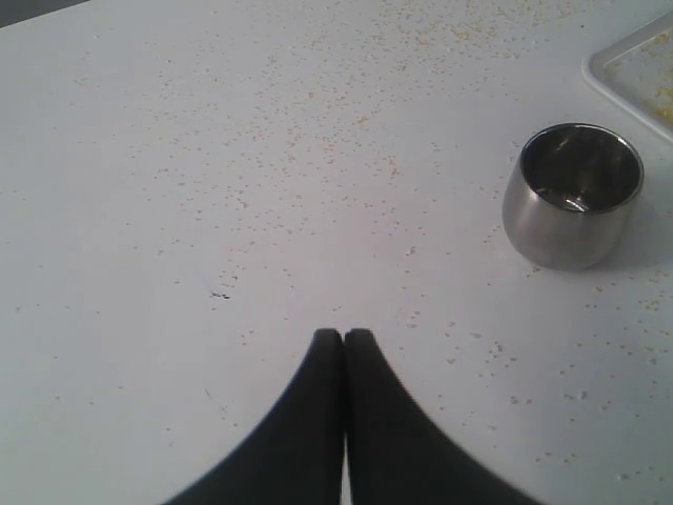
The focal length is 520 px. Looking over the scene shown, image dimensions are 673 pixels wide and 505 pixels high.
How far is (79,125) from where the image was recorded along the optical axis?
1.614 ft

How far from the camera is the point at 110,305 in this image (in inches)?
14.97

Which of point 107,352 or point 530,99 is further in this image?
point 530,99

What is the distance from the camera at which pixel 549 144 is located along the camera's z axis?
1.054 feet

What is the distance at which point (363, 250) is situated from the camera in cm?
37.6

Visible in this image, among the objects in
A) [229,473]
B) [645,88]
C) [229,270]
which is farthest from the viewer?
[645,88]

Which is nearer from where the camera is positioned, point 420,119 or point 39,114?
point 420,119

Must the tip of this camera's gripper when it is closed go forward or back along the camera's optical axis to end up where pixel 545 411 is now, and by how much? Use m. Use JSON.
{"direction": "forward", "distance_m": 0.181}

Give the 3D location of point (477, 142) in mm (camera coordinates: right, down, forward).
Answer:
(114, -69, 415)

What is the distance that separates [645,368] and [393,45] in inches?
13.37

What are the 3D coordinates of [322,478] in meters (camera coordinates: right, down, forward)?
(-0.002, 0.031, 0.064)

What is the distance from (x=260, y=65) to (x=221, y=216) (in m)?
0.176

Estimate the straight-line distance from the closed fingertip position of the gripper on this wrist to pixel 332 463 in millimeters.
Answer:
51

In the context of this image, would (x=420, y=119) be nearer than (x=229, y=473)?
No

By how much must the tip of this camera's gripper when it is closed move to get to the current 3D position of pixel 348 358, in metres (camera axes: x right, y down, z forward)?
(0.001, -0.007, -0.020)

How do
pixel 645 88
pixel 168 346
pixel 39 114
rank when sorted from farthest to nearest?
pixel 39 114, pixel 645 88, pixel 168 346

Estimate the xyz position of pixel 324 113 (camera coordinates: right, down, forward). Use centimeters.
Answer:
(-1.0, -10.3, 45.8)

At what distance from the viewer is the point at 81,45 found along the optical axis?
1.841 feet

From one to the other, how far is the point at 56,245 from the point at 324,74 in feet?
0.897

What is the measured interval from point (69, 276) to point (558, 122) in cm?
39.9

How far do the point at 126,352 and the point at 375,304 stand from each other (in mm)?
174

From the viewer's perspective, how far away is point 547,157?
328 mm

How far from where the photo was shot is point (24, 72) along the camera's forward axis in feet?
1.804

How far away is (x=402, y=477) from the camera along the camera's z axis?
0.210 feet

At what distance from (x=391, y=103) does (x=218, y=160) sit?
158 millimetres

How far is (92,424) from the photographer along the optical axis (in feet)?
1.096

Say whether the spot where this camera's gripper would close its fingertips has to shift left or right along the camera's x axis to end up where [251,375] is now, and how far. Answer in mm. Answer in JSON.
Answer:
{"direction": "left", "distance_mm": 56}
